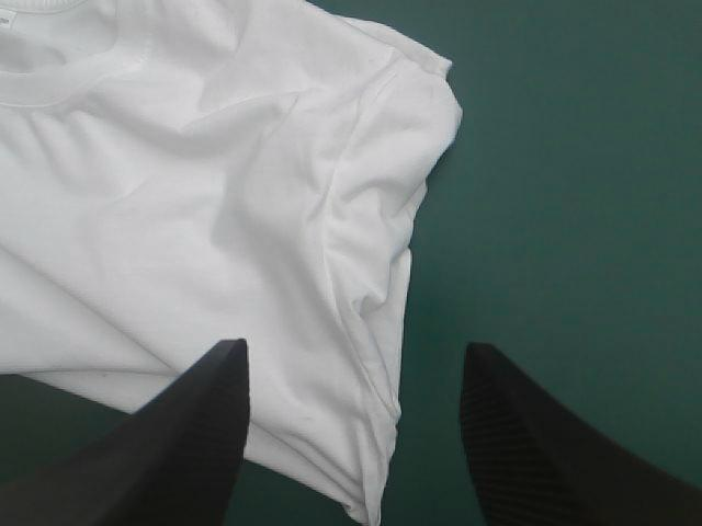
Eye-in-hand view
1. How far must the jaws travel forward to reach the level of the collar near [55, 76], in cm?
Looks like 24.4 centimetres.
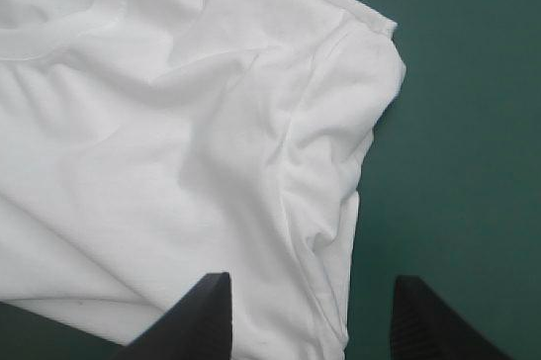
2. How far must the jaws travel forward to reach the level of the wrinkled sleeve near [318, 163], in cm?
Looks like 19.1 centimetres.
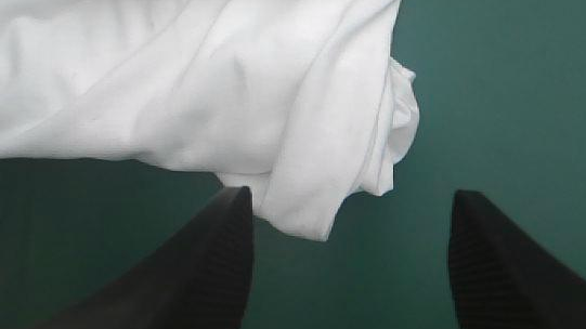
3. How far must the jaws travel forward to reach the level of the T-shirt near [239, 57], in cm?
Looks like 13.4 centimetres.
